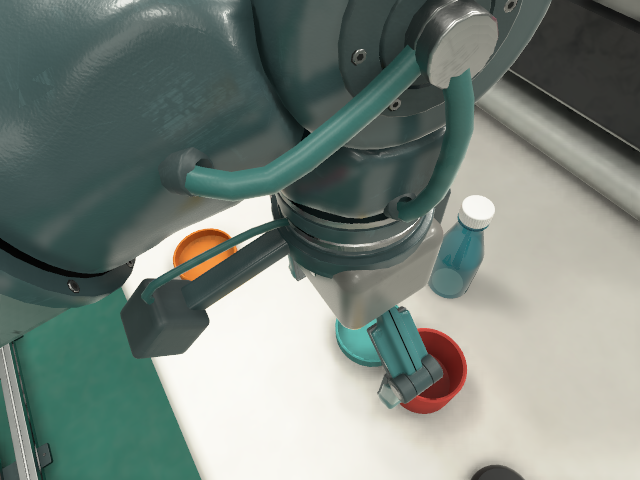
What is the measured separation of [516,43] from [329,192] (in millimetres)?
60

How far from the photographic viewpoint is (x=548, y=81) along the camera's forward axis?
642 mm

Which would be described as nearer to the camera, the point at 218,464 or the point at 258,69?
the point at 258,69

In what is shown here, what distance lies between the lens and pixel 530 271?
57.2 centimetres

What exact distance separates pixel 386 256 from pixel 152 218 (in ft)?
0.301

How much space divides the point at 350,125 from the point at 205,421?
1.584 feet

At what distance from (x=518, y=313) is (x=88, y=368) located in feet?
4.293

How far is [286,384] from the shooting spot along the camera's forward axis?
50.3 cm

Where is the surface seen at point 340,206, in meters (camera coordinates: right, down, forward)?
(0.006, -0.010, 0.129)

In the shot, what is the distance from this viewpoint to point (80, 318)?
1431mm

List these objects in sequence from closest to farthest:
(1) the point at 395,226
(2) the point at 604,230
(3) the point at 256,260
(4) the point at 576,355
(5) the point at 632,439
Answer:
1. (1) the point at 395,226
2. (3) the point at 256,260
3. (5) the point at 632,439
4. (4) the point at 576,355
5. (2) the point at 604,230

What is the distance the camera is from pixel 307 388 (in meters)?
0.499

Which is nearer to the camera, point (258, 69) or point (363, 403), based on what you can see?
point (258, 69)

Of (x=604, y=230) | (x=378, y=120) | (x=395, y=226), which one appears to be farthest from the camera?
(x=604, y=230)

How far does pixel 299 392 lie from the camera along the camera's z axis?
0.497 m

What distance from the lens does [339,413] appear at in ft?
1.579

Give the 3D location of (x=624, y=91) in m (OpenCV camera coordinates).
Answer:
(0.405, -0.198, 0.556)

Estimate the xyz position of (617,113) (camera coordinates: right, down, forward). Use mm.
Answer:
(411, -175, 577)

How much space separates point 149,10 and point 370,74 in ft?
0.140

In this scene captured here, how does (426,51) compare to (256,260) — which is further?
(256,260)

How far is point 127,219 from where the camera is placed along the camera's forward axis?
0.301 ft

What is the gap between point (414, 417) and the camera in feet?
1.558

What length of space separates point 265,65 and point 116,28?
0.092 ft
